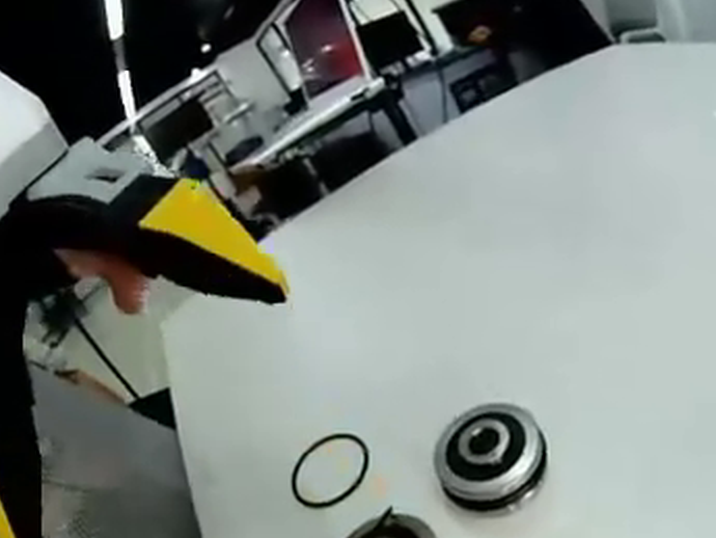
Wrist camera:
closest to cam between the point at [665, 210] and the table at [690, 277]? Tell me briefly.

The table at [690, 277], it seems.

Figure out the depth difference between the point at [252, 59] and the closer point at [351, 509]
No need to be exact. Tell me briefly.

Roughly 193 inches.

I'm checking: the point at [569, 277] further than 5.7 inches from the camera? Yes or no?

Yes.

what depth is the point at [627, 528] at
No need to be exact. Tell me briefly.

The camera is 4 inches from the point at [627, 528].

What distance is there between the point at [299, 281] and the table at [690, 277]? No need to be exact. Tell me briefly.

About 13 inches apart.

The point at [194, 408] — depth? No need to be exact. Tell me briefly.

Around 12 inches.

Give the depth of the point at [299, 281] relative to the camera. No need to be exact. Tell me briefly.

Approximately 16 inches.

